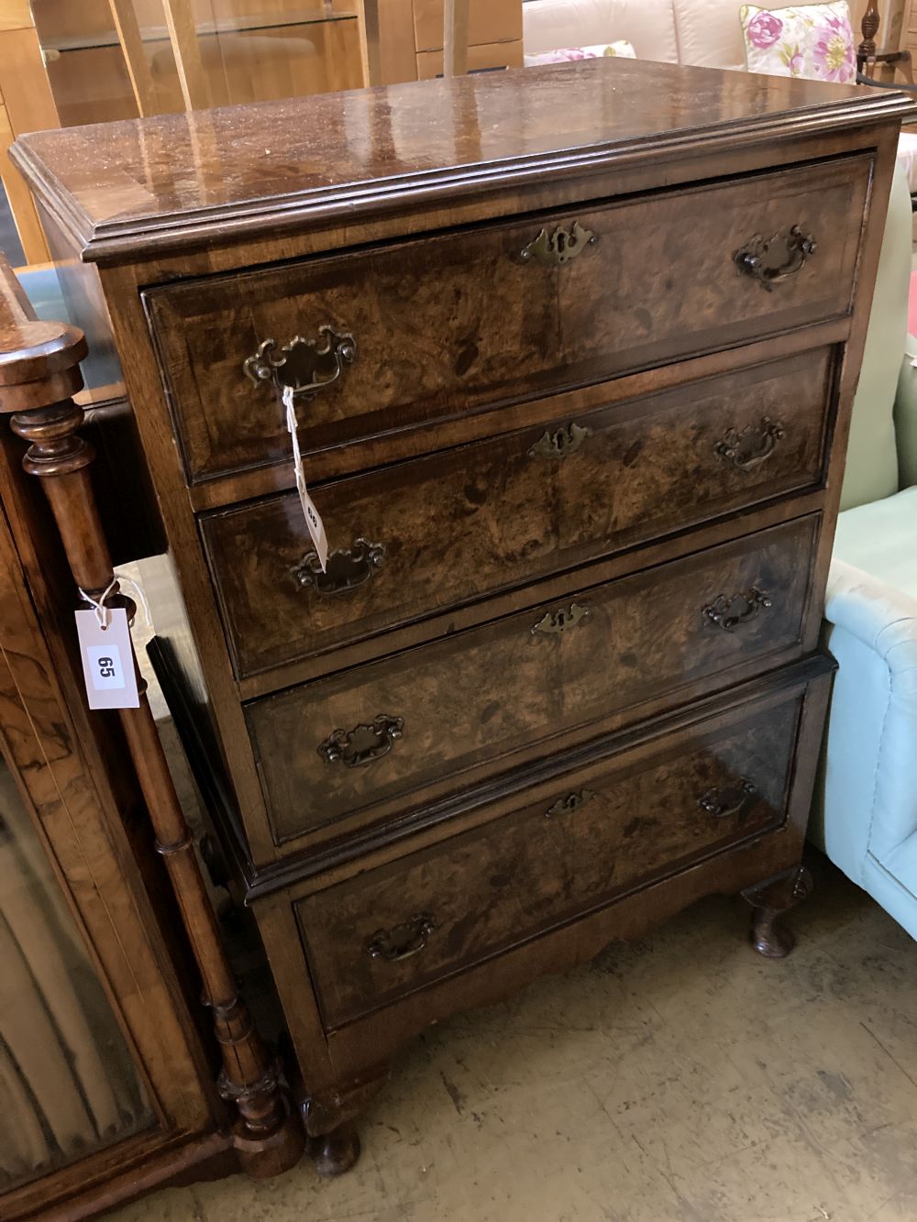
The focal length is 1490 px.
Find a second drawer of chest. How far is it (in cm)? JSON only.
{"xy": [513, 510], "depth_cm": 123.7}
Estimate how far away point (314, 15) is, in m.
2.135
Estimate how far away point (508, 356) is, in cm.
117.0
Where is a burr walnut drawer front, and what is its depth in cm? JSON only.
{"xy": [501, 312], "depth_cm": 115.0}
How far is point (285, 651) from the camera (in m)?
1.192
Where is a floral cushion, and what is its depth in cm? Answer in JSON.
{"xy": [582, 54], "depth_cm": 309.1}
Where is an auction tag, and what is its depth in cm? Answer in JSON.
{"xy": [301, 481], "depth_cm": 110.9}
